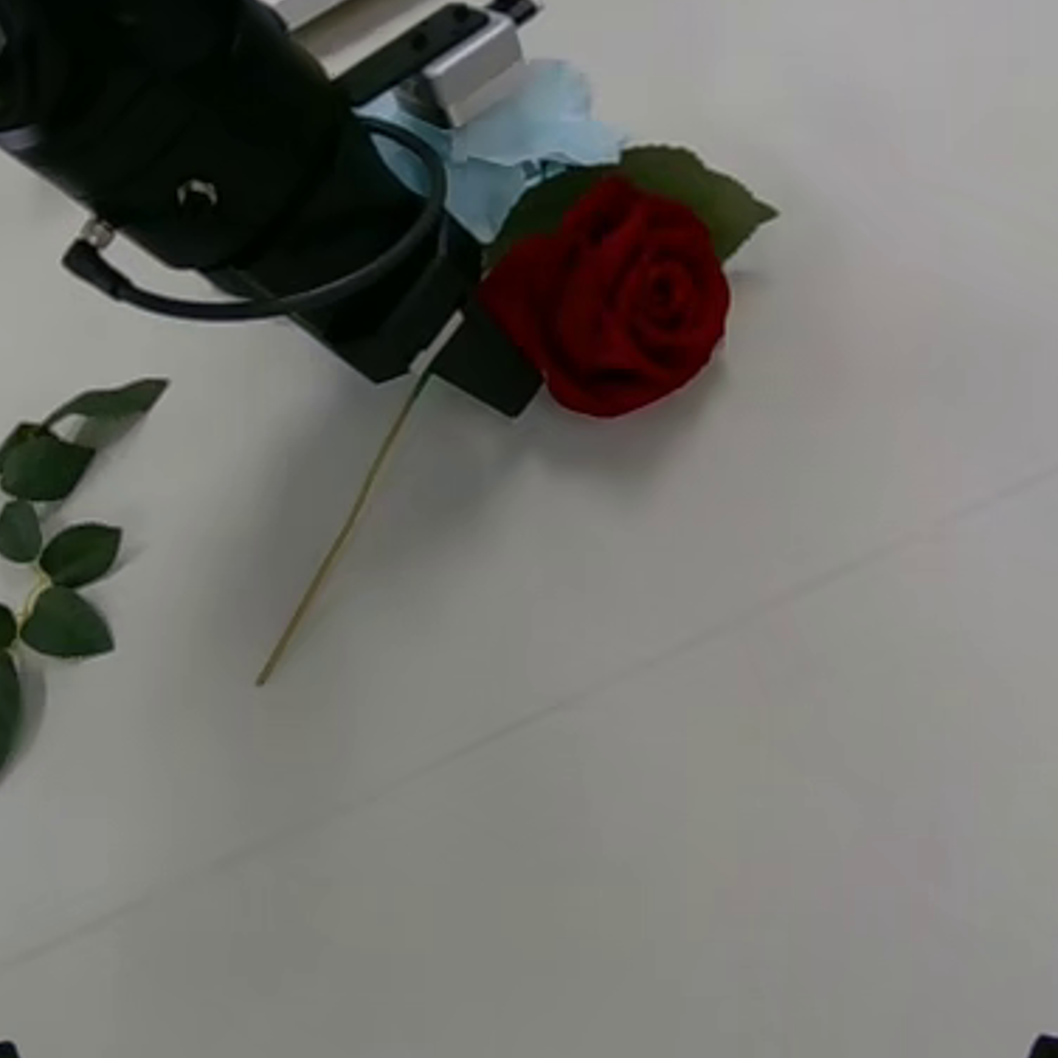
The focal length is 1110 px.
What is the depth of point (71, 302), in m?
0.66
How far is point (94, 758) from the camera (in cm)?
46.7
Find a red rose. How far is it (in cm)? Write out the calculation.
Position in the image: (626, 296)
Endpoints: (536, 361), (708, 235)
Span in the image = sqrt((708 - 536)**2 + (361 - 235)**2) = 213 px
Actual span ~ 8.0 cm
Distance from the camera = focal length * actual span / span in the image = 1110 * 8.0 / 213 = 41.7 cm
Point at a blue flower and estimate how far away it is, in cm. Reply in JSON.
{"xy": [552, 116], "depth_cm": 41.4}
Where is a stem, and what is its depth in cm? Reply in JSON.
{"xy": [372, 474], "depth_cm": 48.9}
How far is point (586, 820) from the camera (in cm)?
36.9
